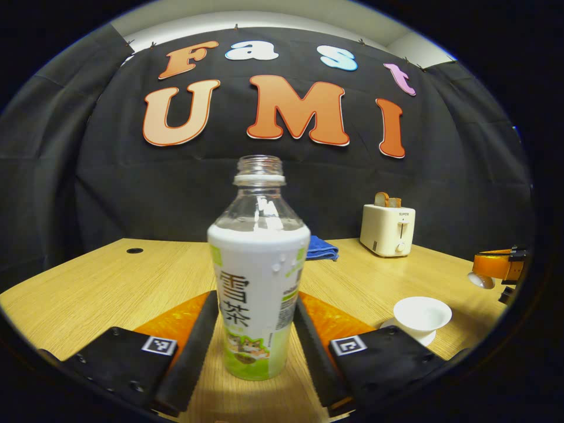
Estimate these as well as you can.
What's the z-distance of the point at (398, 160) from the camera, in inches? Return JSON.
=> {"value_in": 25.5}
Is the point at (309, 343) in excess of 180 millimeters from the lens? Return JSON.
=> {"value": false}
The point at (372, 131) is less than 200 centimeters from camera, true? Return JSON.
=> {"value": true}
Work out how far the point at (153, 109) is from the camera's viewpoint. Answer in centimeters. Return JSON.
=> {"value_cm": 49.9}
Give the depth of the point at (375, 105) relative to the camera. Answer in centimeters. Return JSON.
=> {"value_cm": 61.2}
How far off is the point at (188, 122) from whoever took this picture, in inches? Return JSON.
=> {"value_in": 21.1}
